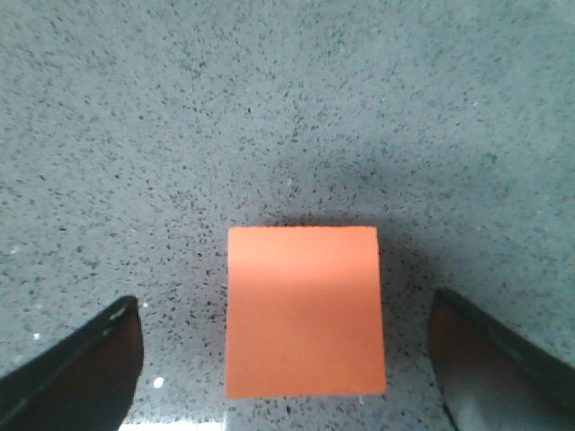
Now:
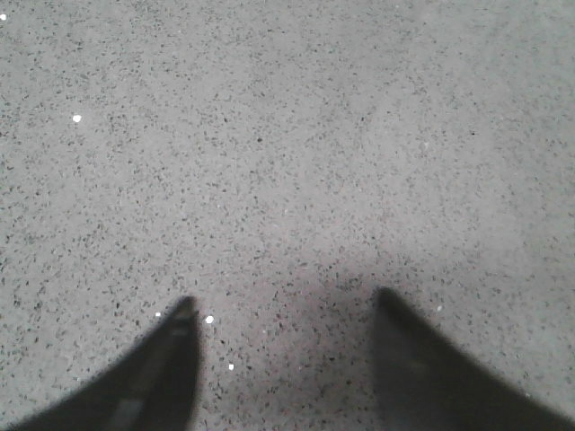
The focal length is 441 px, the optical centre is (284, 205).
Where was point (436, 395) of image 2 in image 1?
on the gripper
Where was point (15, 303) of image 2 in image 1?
out of view
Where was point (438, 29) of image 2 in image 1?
out of view
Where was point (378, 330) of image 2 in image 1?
on the gripper
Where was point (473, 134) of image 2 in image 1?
out of view
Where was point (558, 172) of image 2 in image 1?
out of view
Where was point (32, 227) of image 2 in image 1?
out of view
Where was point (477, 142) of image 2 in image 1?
out of view
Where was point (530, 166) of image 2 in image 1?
out of view
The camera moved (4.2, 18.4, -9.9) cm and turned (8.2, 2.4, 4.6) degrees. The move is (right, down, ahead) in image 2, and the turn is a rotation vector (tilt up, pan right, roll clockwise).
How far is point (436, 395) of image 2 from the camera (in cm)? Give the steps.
Match in image 1: it moves with the camera, so can't triangulate
Estimated depth ≈ 7.1 cm
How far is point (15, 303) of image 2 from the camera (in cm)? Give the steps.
Match in image 1: out of view, so can't triangulate
Estimated depth ≈ 24.1 cm
